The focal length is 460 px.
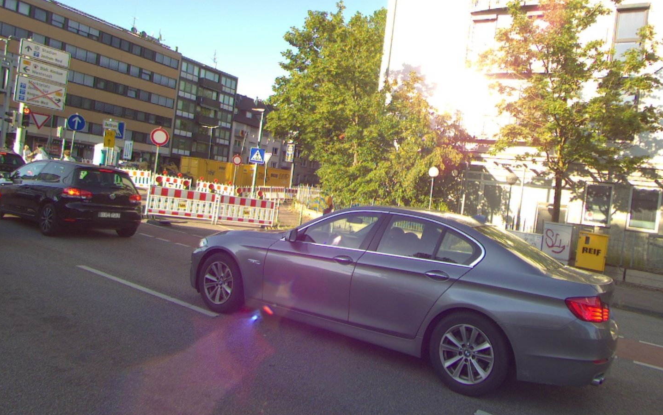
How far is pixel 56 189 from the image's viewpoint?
30.4ft

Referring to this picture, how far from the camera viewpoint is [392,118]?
1961 cm

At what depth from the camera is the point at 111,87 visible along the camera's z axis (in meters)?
65.4

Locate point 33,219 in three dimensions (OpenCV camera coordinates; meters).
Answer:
(-6.07, 0.23, 9.92)

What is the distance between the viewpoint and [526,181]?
18.5 metres

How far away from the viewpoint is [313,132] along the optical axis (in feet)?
77.8

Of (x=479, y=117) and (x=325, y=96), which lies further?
(x=325, y=96)

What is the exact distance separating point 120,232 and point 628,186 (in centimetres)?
1702

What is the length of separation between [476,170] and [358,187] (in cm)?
541

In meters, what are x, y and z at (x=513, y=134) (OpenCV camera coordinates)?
(5.67, -2.19, 13.71)

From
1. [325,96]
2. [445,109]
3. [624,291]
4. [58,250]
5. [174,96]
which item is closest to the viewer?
[58,250]

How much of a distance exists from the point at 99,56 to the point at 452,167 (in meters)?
56.3

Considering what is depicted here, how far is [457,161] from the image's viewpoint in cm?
1652

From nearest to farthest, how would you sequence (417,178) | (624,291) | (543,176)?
(624,291) < (417,178) < (543,176)

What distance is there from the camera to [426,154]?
16.6 metres

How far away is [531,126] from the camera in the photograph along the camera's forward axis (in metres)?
14.7

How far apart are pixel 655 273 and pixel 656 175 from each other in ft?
20.4

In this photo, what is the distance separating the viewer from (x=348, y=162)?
21.5 metres

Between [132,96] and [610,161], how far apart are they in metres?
64.1

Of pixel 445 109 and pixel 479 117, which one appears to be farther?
pixel 445 109

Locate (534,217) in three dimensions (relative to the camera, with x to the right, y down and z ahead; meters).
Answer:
(8.43, 0.40, 18.27)

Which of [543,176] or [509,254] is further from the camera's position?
[543,176]

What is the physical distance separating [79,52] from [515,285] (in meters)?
66.3
